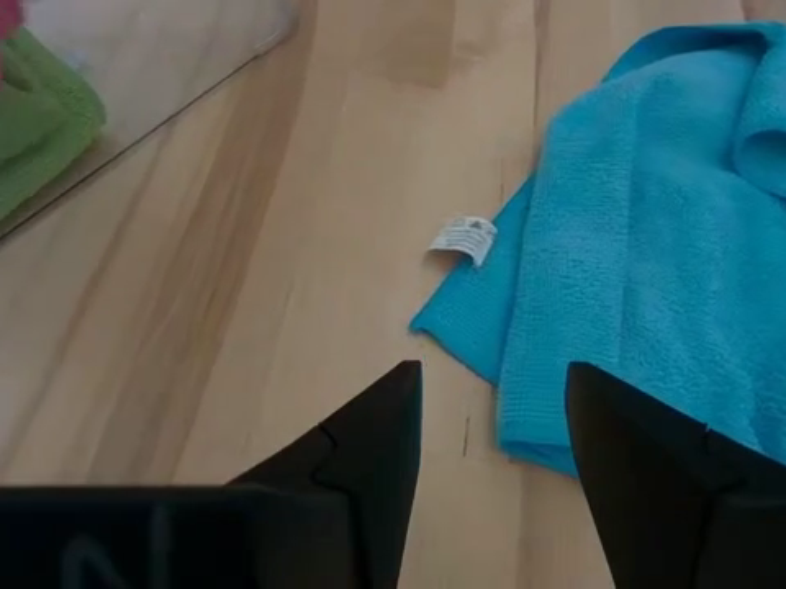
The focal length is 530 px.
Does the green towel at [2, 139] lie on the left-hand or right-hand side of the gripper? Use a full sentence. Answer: The lateral correction needed for the green towel at [2, 139] is to the left.
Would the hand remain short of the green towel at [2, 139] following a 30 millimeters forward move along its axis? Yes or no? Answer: yes
